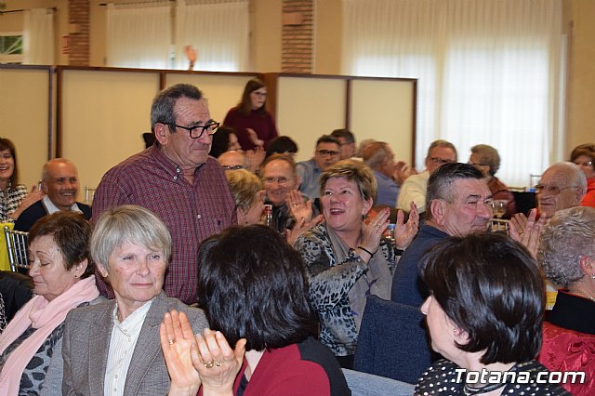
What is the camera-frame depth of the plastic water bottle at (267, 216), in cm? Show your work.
Edges: (267, 204), (267, 225)
Actual size parallel to the image plane: about 13.2 cm
Size in the image = 225 - 204 = 21 px
Focal length: about 870 px
Distance from the camera = focal length * actual size / size in the image = 870 * 13.2 / 21 = 546.9 cm
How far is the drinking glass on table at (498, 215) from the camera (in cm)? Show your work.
Edges: (500, 199), (498, 231)
Actual size parallel to the image plane: about 25.1 cm
Size in the image = sqrt((500 - 498)^2 + (231 - 199)^2) = 32 px
Distance from the camera = focal length * actual size / size in the image = 870 * 25.1 / 32 = 682.4 cm
